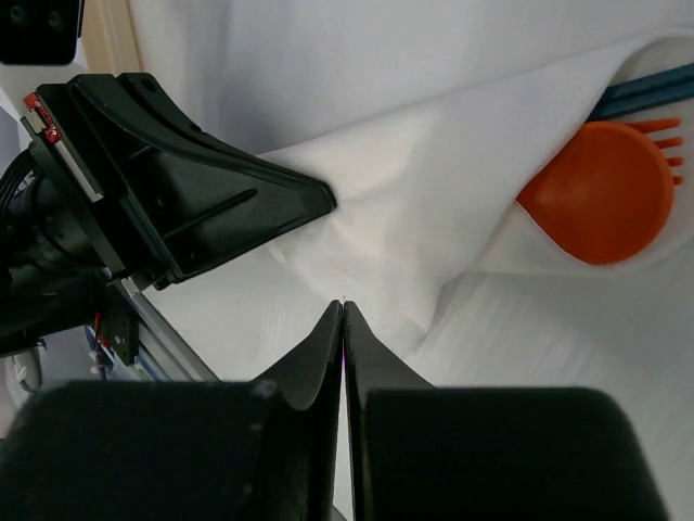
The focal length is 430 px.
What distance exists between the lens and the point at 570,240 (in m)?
0.143

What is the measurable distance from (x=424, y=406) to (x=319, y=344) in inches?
2.81

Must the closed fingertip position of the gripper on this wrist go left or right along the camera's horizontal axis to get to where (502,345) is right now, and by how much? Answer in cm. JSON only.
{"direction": "right", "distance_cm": 6.5}

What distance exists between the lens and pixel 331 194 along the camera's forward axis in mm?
201

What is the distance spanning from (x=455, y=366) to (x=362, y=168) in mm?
97

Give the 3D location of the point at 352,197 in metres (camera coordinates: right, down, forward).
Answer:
(0.002, -0.029, 0.197)

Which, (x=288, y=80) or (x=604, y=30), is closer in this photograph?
(x=604, y=30)

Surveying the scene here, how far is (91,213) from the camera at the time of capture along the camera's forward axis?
0.188 metres

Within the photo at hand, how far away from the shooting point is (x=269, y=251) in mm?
256

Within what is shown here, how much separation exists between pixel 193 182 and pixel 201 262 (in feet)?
0.127

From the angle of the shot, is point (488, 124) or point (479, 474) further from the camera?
point (488, 124)

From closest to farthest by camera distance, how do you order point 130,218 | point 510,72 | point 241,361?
point 510,72 → point 130,218 → point 241,361

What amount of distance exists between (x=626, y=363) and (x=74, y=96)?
241mm

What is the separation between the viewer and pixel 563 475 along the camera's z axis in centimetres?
2.9

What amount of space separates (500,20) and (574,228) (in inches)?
3.00

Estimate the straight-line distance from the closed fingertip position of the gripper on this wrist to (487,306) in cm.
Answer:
6.3

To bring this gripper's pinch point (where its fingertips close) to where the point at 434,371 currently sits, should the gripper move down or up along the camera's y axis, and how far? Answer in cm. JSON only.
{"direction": "down", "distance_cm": 3.4}

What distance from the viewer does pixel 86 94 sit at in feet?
0.594

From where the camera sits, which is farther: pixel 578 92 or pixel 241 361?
pixel 241 361

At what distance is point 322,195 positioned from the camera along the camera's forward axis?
0.647ft

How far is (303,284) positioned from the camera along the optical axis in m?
0.245

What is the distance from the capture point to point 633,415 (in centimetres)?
14.3

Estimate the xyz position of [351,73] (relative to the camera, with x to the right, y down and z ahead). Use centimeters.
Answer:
(0.1, -8.5, 19.2)

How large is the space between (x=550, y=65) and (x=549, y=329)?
0.092m

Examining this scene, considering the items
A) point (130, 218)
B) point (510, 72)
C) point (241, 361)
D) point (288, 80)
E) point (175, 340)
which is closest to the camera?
point (510, 72)

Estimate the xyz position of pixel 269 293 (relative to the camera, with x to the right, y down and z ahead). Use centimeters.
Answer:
(-5.0, 2.1, 26.8)

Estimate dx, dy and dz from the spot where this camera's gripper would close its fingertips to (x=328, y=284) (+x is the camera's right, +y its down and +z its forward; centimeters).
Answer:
(-0.8, -0.5, 7.7)
